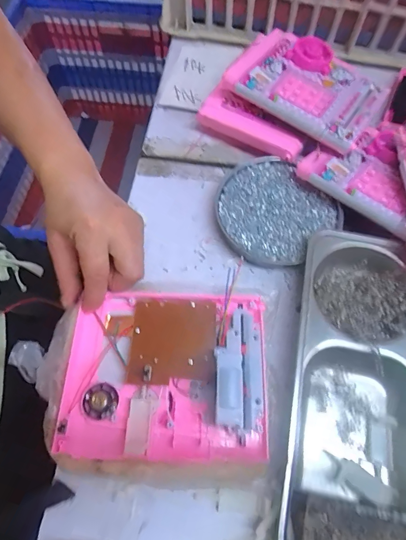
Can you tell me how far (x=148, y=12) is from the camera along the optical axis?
39.61 inches

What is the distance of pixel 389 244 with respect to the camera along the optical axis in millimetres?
348

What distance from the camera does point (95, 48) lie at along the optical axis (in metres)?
1.13

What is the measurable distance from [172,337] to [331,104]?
306mm

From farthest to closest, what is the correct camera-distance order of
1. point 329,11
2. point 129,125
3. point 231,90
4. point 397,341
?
point 129,125 > point 329,11 > point 231,90 > point 397,341

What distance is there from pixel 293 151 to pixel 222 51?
0.795ft

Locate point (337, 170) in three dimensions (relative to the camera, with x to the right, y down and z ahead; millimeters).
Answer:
(144, -106, 374)

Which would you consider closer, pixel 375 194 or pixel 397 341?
pixel 397 341

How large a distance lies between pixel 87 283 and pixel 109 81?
3.892 feet

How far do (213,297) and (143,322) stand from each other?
0.07 m

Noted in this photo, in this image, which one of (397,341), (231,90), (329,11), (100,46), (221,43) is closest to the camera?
(397,341)

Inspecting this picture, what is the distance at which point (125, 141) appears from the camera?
1.45 meters

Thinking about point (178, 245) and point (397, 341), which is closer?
point (397, 341)

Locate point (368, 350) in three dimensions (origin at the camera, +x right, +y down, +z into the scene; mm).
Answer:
(148, 72, 311)

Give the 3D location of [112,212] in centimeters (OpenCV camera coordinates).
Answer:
(-8.1, -5.1, 31.2)

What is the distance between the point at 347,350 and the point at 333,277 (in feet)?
0.24

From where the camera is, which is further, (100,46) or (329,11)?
(100,46)

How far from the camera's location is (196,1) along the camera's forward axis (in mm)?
491

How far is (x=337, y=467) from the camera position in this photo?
0.30 meters

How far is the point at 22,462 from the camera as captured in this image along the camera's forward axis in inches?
14.78

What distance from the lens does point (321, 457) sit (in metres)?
0.30

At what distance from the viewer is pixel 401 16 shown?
450 millimetres

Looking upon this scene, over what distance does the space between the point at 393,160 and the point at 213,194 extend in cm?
19.8
